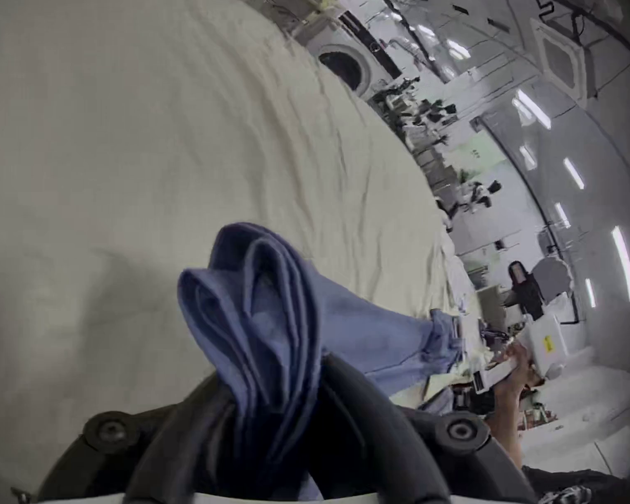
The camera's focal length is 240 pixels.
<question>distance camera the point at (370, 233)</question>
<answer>From the viewpoint of this photo, the point at (370, 233) is 41.8 cm away.</answer>
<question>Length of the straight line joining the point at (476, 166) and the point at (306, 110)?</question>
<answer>The real-world distance between the point at (476, 166) and the point at (306, 110) is approximately 547.5 cm.</answer>
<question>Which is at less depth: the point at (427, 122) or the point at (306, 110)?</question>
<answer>Between the point at (427, 122) and the point at (306, 110), the lens is nearest to the point at (306, 110).</answer>
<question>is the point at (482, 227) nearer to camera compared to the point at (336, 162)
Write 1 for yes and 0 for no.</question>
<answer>0</answer>
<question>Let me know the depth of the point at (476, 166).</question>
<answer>The point at (476, 166) is at a depth of 422.0 cm.</answer>
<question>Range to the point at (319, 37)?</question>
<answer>The point at (319, 37) appears at a camera distance of 99.0 cm.</answer>
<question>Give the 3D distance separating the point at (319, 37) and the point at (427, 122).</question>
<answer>The distance from the point at (319, 37) to the point at (427, 122) is 377.2 cm.</answer>
